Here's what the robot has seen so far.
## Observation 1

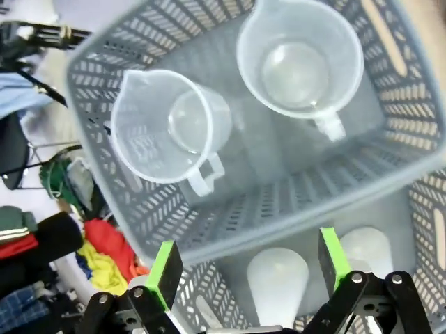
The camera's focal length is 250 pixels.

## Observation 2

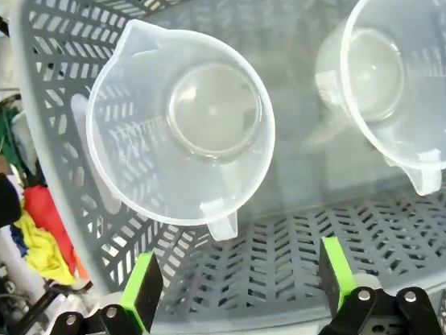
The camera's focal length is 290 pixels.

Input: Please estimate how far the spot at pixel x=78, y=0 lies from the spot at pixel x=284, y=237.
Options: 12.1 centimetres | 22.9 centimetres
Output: 22.9 centimetres
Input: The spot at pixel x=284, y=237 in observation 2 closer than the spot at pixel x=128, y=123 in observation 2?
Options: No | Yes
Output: No
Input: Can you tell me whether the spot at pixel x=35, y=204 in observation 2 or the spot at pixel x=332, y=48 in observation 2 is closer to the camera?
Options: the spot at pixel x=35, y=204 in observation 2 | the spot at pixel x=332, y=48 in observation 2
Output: the spot at pixel x=332, y=48 in observation 2
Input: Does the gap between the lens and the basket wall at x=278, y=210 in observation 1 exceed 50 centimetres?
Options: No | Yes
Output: No
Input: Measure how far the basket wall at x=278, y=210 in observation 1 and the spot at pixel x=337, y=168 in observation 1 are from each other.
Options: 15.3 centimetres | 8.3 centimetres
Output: 8.3 centimetres
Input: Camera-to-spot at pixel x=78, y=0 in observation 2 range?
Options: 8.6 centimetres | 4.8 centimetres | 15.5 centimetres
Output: 15.5 centimetres
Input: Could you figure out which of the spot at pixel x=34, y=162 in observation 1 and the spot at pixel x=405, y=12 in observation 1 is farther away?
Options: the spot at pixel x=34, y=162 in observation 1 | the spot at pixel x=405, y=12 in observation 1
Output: the spot at pixel x=34, y=162 in observation 1
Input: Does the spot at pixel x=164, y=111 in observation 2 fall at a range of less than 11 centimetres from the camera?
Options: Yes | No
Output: No
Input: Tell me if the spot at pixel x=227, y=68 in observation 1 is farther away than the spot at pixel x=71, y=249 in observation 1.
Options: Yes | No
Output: No
